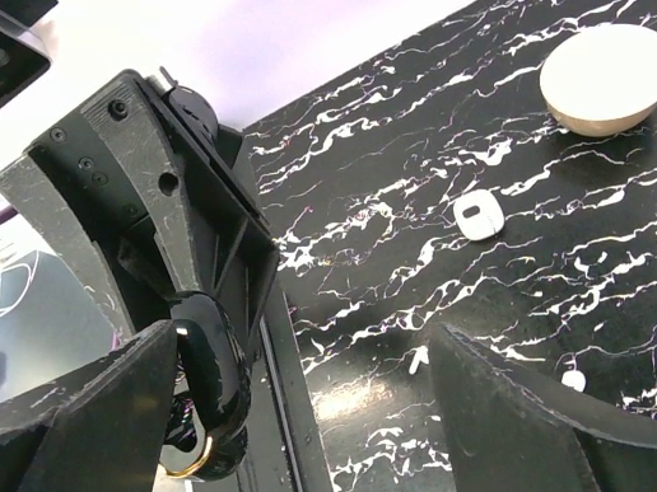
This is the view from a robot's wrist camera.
please estimate depth for the surface at <553, 27>
A rough figure will do. Answer in a sentence.

The range from the camera to the surface at <553, 27> is 24 inches.

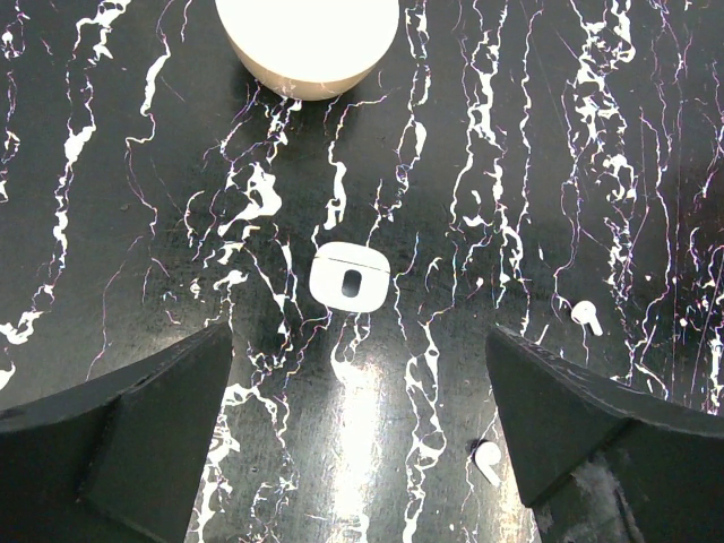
please estimate depth for the surface at <166, 330>
A rough figure will do. Answer in a sentence.

The range from the camera to the surface at <166, 330> is 11 inches.

